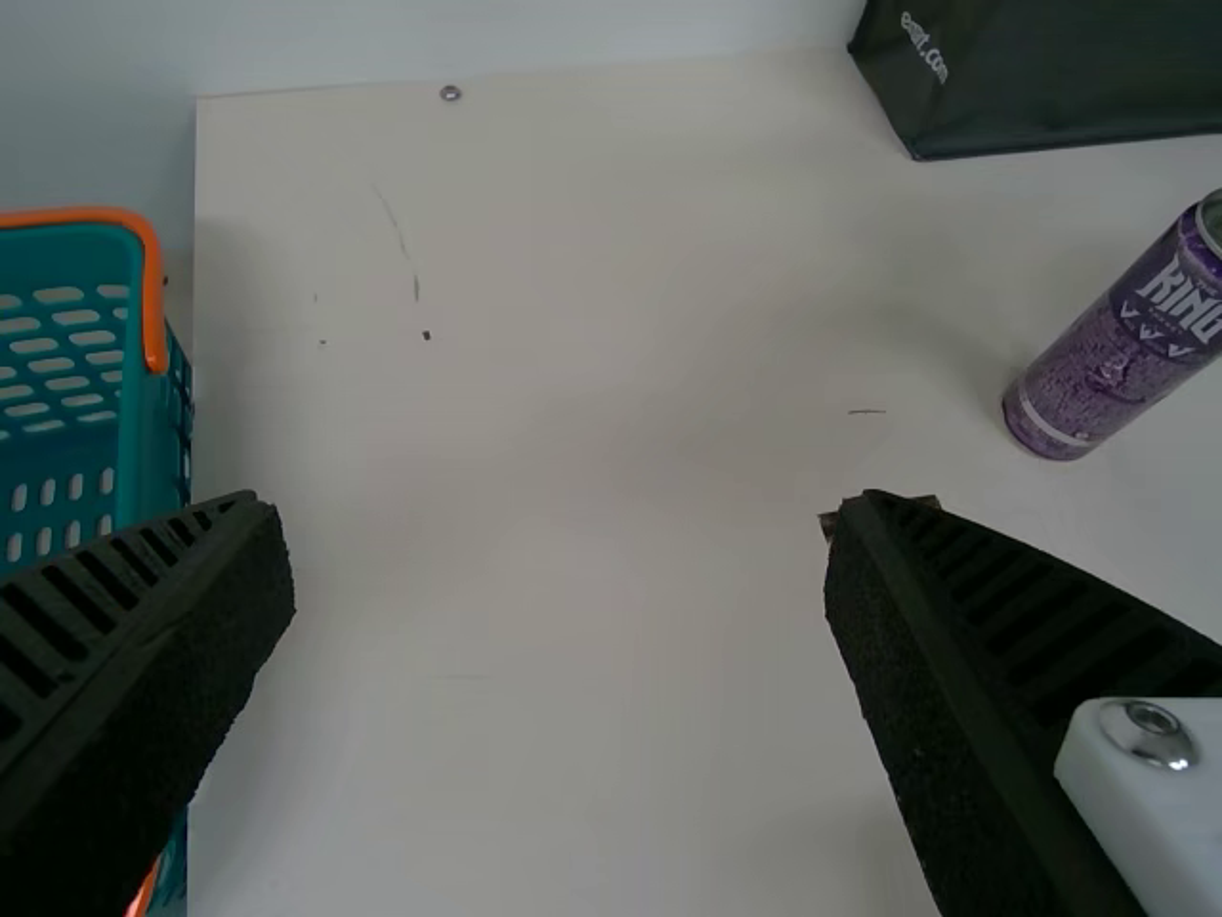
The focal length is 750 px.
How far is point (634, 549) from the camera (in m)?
0.38
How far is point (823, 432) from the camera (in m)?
0.42
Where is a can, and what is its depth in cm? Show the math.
Position in the image: (1123, 356)
Edge pixels: (1100, 296), (1183, 381)
Span in pixels = sqrt((1183 - 1100)**2 + (381 - 296)**2) = 119 px
Physical span ~ 5.3 cm
Distance from the camera = focal length * physical span / span in pixels = 750 * 5.3 / 119 = 33.4 cm
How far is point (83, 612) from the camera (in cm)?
8.6
